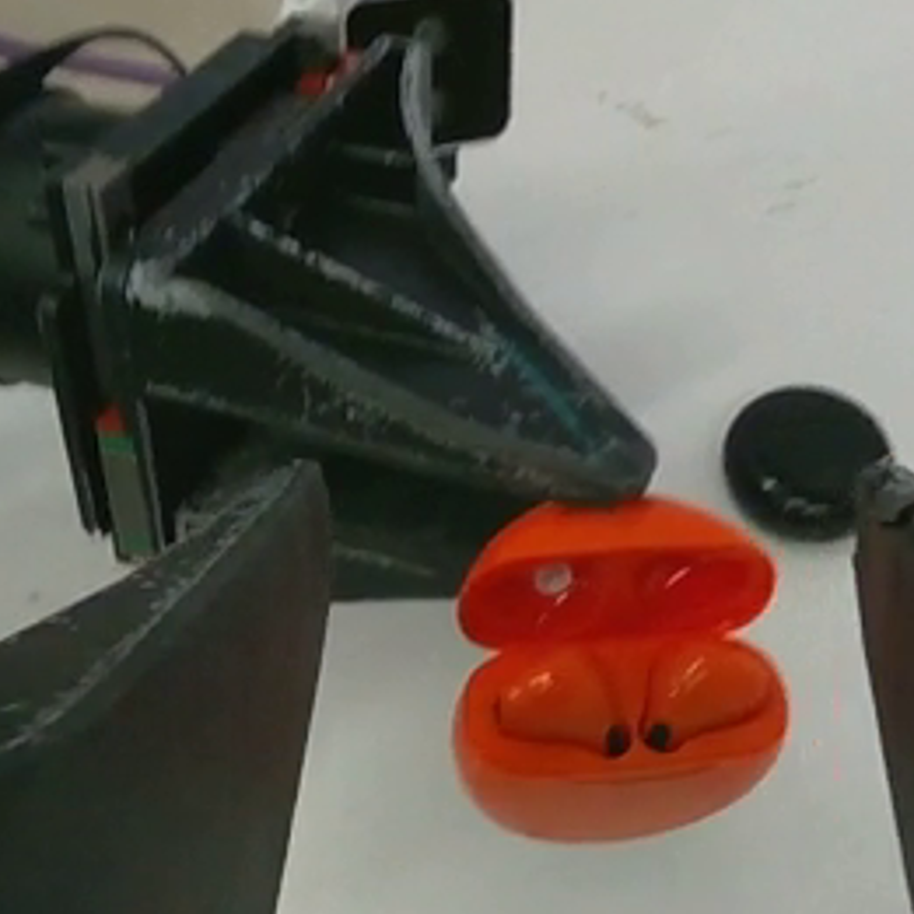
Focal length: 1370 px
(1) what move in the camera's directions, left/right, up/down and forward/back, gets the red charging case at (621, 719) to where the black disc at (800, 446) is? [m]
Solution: right by 0.05, then up by 0.03, then forward by 0.18
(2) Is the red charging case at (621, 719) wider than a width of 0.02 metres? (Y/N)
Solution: Y
